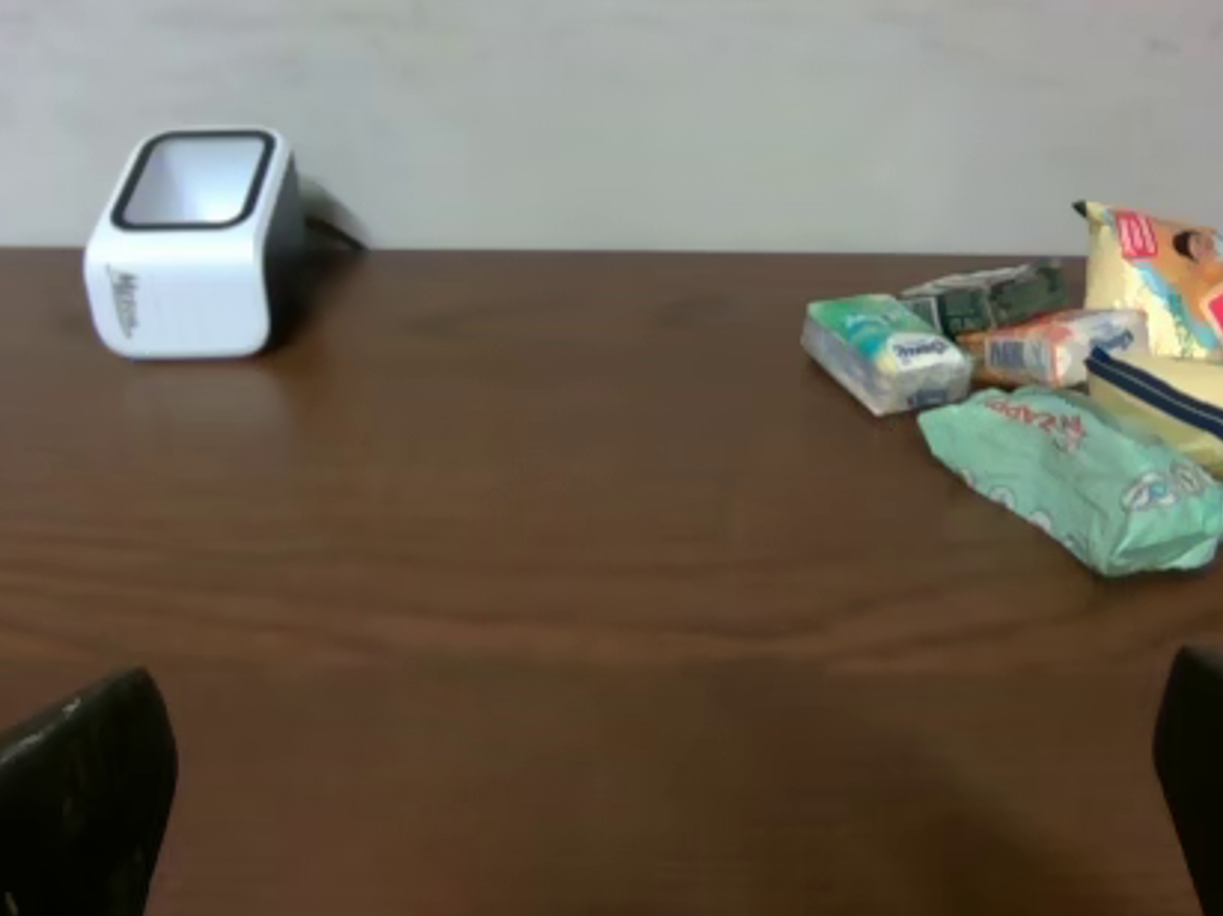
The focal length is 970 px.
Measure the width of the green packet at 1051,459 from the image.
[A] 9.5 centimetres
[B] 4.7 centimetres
[B]
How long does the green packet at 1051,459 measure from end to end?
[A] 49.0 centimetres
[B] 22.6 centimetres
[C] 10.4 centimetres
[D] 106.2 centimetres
[C]
